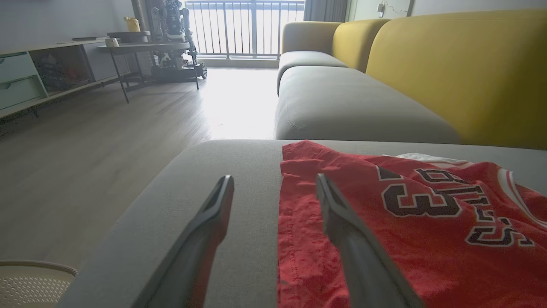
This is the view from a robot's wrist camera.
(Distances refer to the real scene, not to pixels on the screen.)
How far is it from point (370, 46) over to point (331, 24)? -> 1.12 metres
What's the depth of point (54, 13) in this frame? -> 1.78 metres
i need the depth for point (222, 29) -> 3.40 metres
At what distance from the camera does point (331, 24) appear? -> 2.37 metres
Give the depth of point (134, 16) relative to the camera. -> 2.69 metres
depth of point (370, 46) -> 1.48 metres
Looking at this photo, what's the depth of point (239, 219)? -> 0.27 metres
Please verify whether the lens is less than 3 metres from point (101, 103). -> Yes
